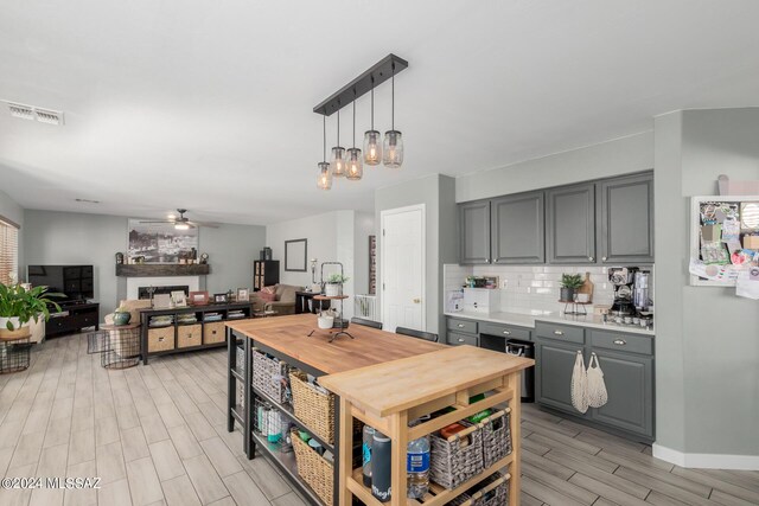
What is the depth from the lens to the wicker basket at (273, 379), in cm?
252.0
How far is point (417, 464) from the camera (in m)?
1.561
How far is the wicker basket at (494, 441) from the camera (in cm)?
183.8
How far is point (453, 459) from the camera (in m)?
1.634
